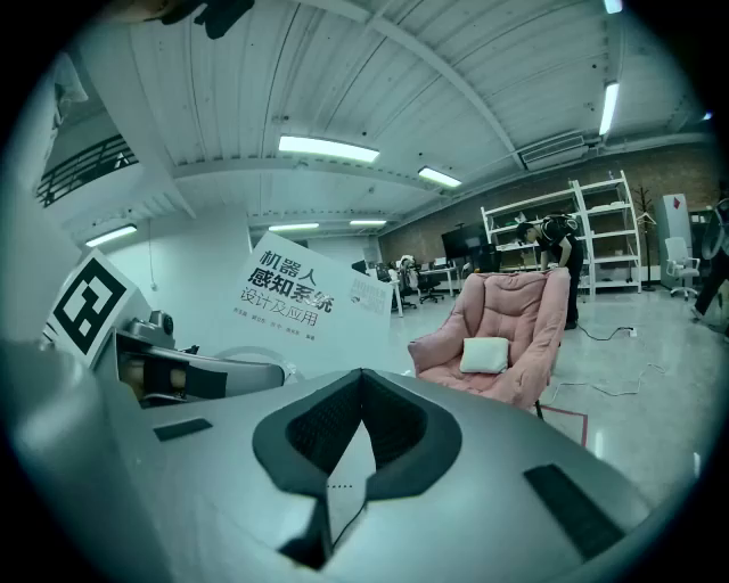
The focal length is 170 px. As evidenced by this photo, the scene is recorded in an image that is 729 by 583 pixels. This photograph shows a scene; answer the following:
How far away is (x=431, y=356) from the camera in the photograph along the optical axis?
817 millimetres

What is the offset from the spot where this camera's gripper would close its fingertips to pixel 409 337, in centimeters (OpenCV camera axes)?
(65.8, 65.2, 233.7)

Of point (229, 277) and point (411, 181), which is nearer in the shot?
point (229, 277)

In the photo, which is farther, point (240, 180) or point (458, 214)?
point (458, 214)

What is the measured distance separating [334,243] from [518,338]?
4956 millimetres

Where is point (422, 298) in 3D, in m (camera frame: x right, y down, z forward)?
(1.446, 0.233, 4.262)

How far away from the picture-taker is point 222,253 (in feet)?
8.261

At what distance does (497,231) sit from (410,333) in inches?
110.31

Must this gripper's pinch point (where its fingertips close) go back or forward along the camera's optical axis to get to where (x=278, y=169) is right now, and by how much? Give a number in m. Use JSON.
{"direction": "forward", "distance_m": 1.832}

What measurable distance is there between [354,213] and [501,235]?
373.2cm

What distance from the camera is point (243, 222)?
271.7 centimetres

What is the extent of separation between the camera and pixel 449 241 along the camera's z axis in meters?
4.024

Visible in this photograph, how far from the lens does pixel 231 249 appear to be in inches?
102.60

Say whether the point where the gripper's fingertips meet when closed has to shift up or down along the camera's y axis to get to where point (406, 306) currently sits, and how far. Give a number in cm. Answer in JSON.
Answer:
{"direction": "down", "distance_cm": 35.9}

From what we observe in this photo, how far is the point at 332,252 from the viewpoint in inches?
195.79

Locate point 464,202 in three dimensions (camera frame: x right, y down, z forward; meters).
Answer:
(2.548, -2.262, 3.811)

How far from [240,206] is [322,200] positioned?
173.2 centimetres

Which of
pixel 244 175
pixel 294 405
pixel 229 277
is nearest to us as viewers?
pixel 294 405

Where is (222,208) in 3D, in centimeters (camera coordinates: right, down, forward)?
(-265.4, -150.9, 249.8)

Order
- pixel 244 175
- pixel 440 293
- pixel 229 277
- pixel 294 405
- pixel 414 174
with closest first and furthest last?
pixel 294 405
pixel 244 175
pixel 229 277
pixel 414 174
pixel 440 293

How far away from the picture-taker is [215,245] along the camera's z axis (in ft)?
8.043

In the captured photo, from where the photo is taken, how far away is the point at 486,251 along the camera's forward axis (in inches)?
102.02

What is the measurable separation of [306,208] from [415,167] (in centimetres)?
258.7

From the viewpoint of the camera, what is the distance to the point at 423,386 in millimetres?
83

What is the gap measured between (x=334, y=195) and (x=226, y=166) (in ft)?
7.263

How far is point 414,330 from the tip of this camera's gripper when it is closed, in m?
2.746

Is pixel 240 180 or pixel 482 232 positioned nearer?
pixel 240 180
